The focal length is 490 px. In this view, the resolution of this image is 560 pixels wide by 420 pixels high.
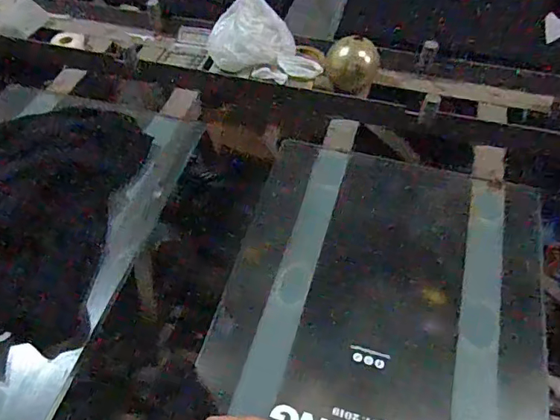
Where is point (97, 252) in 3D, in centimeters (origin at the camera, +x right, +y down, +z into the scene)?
(-26.8, 6.2, 69.4)

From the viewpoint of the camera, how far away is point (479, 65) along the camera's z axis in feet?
3.093

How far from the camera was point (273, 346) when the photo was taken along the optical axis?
2.077 feet

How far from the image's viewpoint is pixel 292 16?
3.729ft

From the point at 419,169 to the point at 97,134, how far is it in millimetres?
533

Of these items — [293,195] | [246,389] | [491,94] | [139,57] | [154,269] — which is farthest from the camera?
[139,57]

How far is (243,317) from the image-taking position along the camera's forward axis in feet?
2.136

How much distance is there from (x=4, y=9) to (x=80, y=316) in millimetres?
820

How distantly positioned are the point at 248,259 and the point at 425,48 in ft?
1.801

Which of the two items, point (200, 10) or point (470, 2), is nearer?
point (470, 2)

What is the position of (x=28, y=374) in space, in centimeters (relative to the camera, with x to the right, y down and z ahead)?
(-31.5, 20.5, 58.1)

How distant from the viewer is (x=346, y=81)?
92.9 cm

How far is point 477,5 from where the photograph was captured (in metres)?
0.943

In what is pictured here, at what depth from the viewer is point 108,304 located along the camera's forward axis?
0.640 meters

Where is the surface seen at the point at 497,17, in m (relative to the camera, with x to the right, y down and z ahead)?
(0.391, -0.349, 0.931)

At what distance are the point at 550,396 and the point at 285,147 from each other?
1.703 ft

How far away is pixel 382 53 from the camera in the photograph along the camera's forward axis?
0.958 meters

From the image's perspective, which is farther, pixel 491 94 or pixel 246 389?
pixel 491 94

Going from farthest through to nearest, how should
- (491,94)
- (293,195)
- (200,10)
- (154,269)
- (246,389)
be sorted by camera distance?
1. (200,10)
2. (491,94)
3. (293,195)
4. (154,269)
5. (246,389)

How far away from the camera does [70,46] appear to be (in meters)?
1.023

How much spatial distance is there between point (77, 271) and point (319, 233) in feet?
1.163

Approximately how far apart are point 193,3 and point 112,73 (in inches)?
11.00

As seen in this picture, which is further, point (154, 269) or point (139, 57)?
point (139, 57)
